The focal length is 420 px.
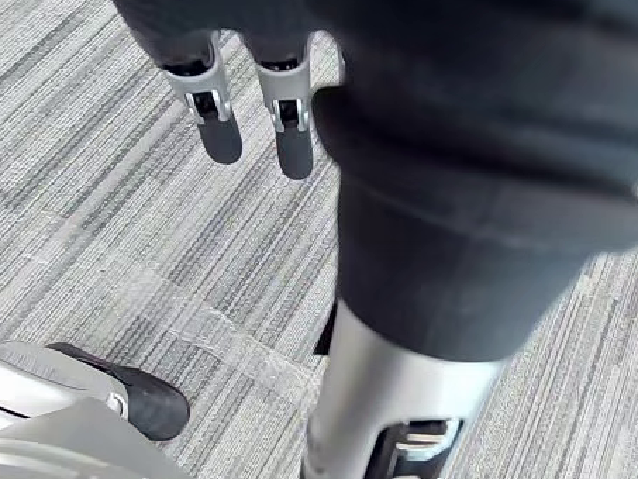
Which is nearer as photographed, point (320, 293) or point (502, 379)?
point (320, 293)

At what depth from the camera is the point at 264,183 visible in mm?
640

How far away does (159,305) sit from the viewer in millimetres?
563

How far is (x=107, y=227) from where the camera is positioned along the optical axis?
565 millimetres

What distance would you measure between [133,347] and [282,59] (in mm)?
506

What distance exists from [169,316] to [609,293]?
2.746 feet

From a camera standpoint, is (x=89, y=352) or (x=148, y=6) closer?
(x=148, y=6)

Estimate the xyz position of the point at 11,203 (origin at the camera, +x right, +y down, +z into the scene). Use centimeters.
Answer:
(-36.4, -4.2, 54.1)

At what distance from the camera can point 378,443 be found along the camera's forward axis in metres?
0.081

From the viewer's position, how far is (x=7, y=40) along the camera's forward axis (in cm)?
58.0

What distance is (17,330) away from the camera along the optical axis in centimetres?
51.6

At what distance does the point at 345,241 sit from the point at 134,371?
52.5 cm

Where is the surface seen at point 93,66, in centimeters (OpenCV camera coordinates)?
(-29.8, -23.0, 60.4)

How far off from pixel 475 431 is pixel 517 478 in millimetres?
114

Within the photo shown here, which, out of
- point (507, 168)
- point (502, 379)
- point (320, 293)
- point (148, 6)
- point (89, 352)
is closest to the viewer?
point (507, 168)

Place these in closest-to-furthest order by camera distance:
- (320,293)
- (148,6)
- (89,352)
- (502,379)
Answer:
(148,6), (89,352), (320,293), (502,379)

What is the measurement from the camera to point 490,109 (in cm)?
4.7

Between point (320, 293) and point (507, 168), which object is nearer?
point (507, 168)

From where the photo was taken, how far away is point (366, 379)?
0.243 feet

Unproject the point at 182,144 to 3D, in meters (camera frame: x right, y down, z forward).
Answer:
(-0.187, -0.132, 0.616)

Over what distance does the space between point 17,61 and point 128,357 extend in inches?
15.73

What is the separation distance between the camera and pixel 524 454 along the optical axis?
703 mm

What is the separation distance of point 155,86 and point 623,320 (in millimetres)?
959
